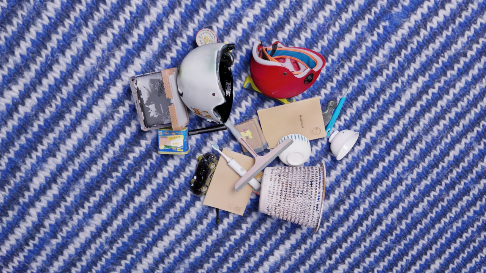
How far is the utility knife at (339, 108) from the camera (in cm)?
119.6
